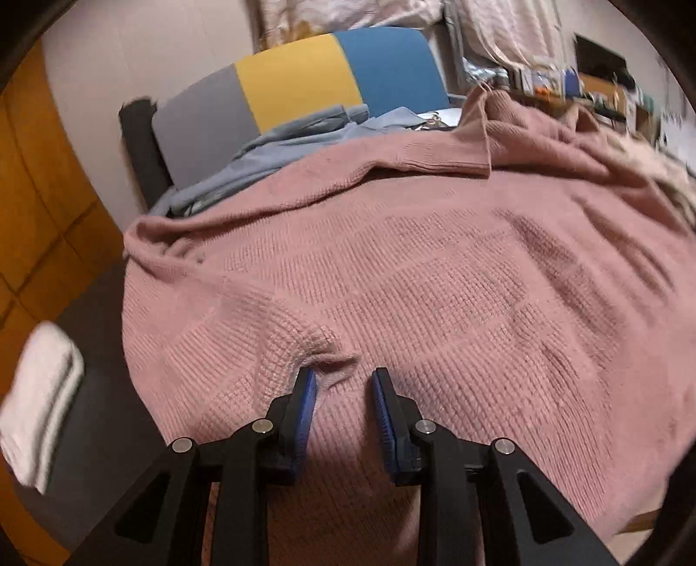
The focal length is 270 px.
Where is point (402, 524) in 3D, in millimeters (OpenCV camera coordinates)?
(23, 86, 77)

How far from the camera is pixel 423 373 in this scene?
0.12 metres

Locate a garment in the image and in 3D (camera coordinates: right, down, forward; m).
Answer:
[279, 148], at (-0.184, -0.450, 0.674)

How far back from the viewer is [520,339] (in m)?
0.11

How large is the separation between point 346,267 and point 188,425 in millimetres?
134

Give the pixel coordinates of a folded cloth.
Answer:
(39, 405)

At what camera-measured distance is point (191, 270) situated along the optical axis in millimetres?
190

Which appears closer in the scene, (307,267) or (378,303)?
(378,303)

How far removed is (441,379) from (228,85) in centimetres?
105.0

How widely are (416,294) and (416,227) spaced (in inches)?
2.47

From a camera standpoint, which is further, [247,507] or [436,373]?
[436,373]

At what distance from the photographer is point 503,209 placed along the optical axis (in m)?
0.17

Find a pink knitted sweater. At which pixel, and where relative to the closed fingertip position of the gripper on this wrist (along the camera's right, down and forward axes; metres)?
[435,283], offset (0.054, -0.046, 0.017)

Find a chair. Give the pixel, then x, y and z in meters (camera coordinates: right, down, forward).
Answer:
(305,87), at (-0.127, -0.738, 0.694)

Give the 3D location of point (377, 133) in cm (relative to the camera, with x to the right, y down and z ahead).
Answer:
(9.9, -48.0, 64.8)

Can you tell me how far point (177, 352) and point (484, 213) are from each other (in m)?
0.23

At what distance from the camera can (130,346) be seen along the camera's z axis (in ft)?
0.51

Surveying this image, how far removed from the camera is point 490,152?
0.21 meters

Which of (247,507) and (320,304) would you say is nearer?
(247,507)

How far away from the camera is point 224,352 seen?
0.434 ft

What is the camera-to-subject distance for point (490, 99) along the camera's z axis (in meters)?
0.20
